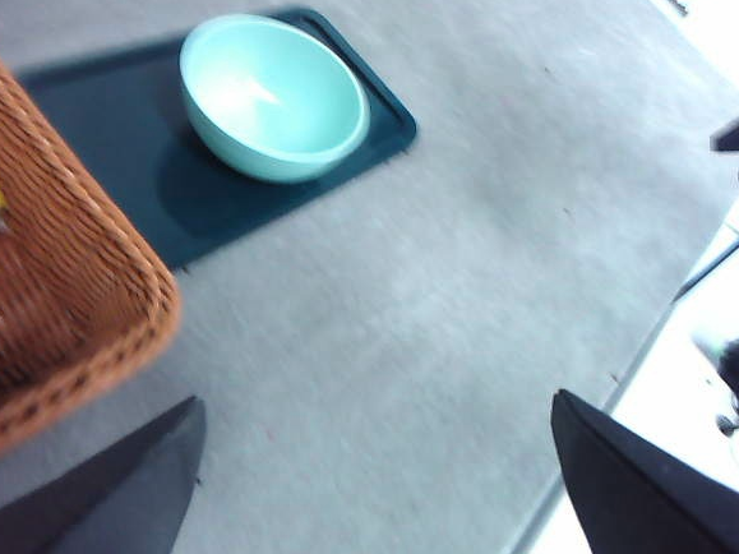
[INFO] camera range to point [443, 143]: 509 mm.
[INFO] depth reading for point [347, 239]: 416 mm.
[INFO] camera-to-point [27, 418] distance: 230 mm.
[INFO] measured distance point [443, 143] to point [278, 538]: 344 mm.
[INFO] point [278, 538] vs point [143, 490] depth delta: 207 mm.
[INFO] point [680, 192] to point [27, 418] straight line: 641 mm.
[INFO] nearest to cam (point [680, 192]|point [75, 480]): Point [75, 480].
